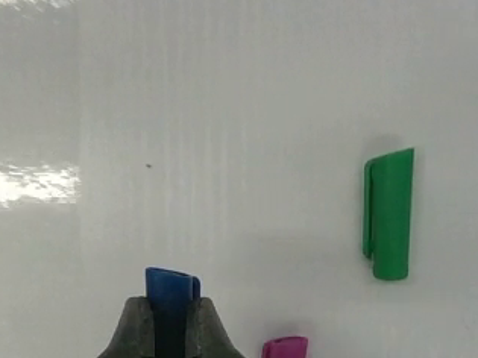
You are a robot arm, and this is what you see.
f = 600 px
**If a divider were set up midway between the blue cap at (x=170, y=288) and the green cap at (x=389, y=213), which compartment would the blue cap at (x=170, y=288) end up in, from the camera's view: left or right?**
left

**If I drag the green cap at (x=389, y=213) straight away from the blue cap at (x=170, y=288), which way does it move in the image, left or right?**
right

